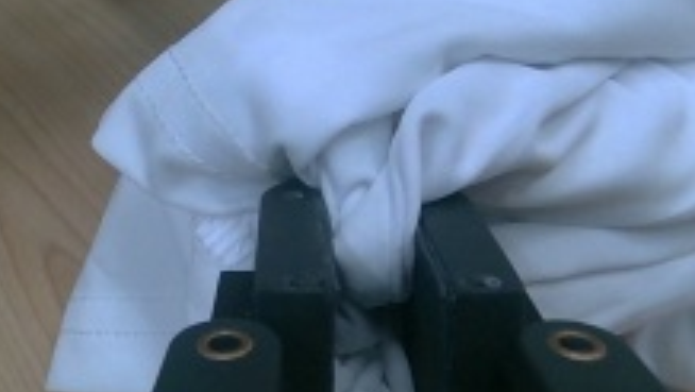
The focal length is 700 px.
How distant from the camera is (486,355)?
7.7cm

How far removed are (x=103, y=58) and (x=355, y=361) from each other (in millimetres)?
164

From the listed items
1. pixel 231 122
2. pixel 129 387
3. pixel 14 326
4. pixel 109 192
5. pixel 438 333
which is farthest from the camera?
pixel 109 192

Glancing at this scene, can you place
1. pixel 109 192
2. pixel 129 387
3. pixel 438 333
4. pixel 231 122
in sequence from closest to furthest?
1. pixel 438 333
2. pixel 231 122
3. pixel 129 387
4. pixel 109 192

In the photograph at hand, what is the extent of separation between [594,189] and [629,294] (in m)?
0.03

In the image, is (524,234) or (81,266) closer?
(524,234)

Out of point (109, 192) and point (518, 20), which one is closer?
point (518, 20)

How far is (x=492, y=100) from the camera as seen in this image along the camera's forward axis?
0.320 ft

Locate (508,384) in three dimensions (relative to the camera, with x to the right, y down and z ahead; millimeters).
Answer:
(17, 20, 75)

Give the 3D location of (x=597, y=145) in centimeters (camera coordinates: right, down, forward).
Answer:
(3.6, -0.7, 10.3)

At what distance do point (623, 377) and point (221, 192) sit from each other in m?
0.07

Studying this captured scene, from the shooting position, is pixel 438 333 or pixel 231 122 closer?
pixel 438 333

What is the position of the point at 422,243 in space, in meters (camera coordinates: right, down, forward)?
(0.009, 0.006, 0.087)

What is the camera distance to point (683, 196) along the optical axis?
0.362 feet

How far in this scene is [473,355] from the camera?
7.6 cm

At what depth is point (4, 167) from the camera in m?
0.19

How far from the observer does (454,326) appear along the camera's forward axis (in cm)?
7.6

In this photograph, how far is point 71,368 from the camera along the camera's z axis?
0.15 m

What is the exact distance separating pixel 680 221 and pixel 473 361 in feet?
0.18

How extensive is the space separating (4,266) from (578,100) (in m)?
0.15

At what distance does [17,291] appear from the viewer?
170 mm

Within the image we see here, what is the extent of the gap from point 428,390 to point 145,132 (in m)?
0.06

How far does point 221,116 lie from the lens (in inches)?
3.96
